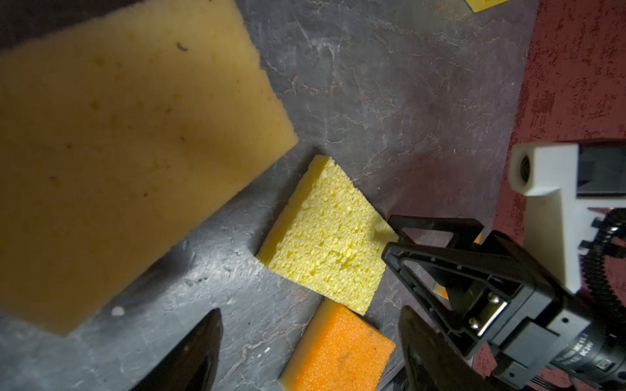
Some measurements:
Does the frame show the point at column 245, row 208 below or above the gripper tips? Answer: Above
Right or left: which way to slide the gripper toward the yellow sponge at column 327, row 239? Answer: Right
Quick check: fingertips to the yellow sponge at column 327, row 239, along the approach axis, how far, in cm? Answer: 6.0 cm
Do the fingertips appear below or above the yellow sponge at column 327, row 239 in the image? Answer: Below
